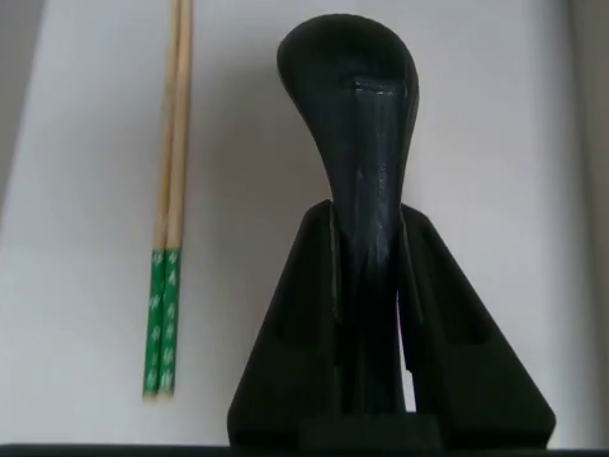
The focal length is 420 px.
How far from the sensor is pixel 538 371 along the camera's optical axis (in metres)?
0.211

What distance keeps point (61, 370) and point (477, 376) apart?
0.205 meters

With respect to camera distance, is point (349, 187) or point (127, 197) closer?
point (349, 187)

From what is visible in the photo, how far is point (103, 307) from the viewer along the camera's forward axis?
0.699 ft

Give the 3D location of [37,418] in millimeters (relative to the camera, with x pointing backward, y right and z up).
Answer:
(-206, -127, -90)

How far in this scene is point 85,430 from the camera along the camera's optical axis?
206 millimetres

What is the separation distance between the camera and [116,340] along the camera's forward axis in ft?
0.695

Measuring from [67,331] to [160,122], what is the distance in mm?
115

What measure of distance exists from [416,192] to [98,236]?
16.7cm

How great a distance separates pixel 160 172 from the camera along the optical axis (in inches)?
8.79

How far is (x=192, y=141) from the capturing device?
22.8 cm

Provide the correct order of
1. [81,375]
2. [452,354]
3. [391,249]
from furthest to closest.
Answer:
[81,375], [391,249], [452,354]

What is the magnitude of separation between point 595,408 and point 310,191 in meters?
0.191

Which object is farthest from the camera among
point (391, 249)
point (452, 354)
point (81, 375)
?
point (81, 375)

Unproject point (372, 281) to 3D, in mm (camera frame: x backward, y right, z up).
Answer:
(-109, 18, -14)

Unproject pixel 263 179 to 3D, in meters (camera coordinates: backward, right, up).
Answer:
(-0.225, -0.022, 0.026)

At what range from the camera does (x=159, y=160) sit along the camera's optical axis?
22.6 centimetres

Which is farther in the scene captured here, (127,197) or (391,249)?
(127,197)

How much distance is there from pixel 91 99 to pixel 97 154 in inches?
1.09

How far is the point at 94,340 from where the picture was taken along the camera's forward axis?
21.1 centimetres

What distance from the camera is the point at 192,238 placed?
22.1 centimetres

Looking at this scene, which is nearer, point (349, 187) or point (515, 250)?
point (349, 187)

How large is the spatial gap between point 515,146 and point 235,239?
15.6 centimetres
